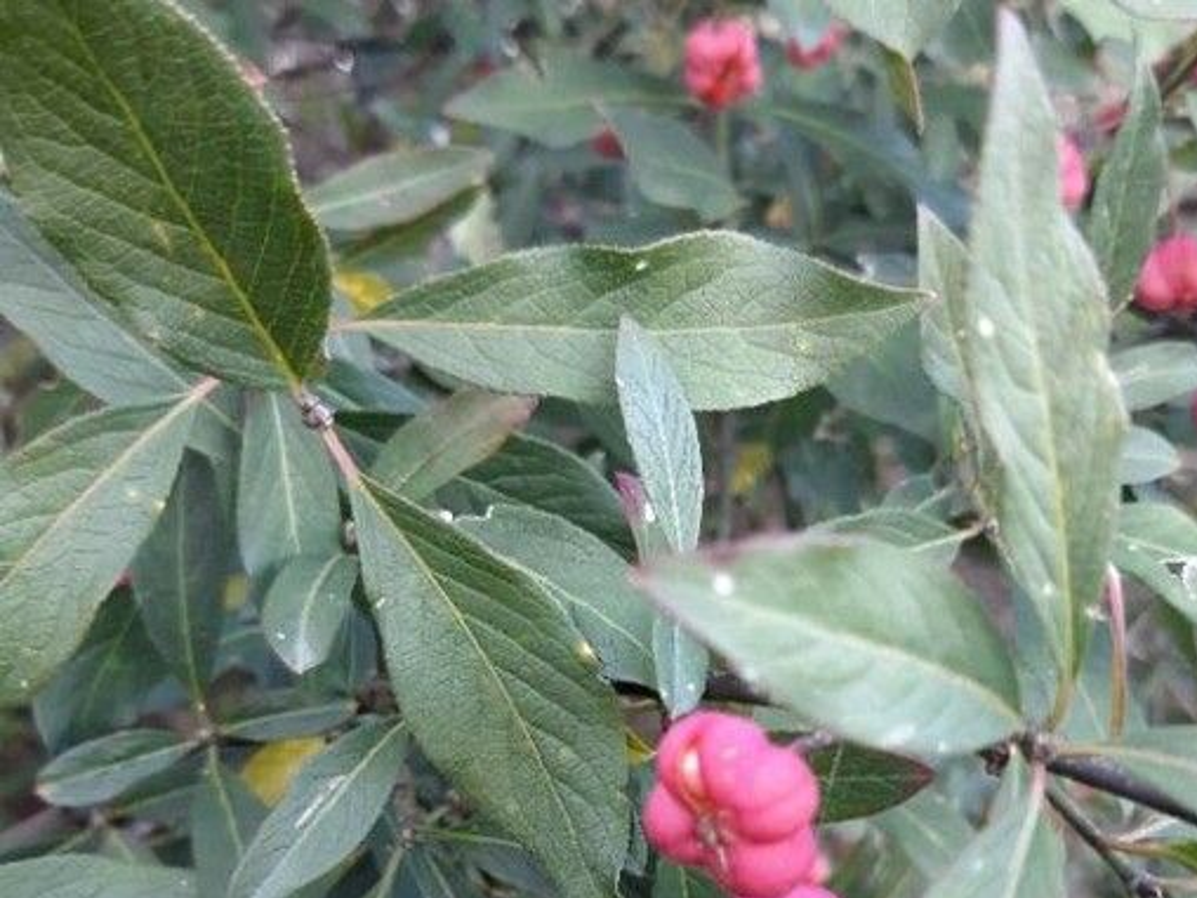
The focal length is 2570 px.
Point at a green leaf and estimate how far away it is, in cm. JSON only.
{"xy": [1040, 361], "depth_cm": 21.5}
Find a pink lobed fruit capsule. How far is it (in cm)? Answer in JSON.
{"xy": [733, 804], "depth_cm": 22.2}
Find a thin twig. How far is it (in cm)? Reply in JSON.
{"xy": [1148, 797], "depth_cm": 22.8}
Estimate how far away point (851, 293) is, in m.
0.255
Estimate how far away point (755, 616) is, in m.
0.194
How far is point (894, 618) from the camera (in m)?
0.205
